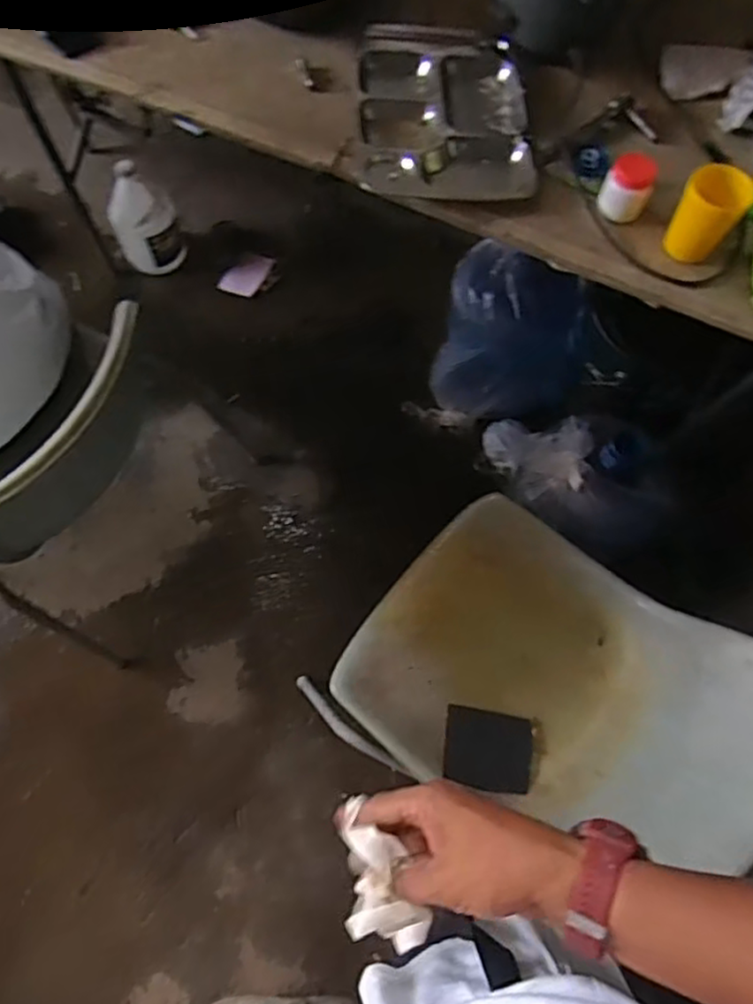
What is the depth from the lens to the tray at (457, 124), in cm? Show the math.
Edges: (357, 112), (527, 112)
True size across the line of sight ≈ 25.0 cm
Size in pixels = 527 - 357 = 170 px
Focal length ≈ 660 px
Distance from the camera = focal length × true size / size in pixels = 660 × 25.0 / 170 = 97.1 cm
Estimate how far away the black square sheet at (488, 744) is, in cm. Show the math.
Edges: (443, 750), (534, 750)
True size across the line of sight ≈ 14.7 cm
Size in pixels = 534 - 443 = 91 px
Distance from the camera = focal length × true size / size in pixels = 660 × 14.7 / 91 = 106.6 cm
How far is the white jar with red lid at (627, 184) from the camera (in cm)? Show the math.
Edges: (643, 153), (610, 222)
True size across the line of sight ≈ 10.4 cm
Size in pixels = √((643 - 610)² + (222 - 153)²) = 76 px
Distance from the camera = focal length × true size / size in pixels = 660 × 10.4 / 76 = 90.3 cm
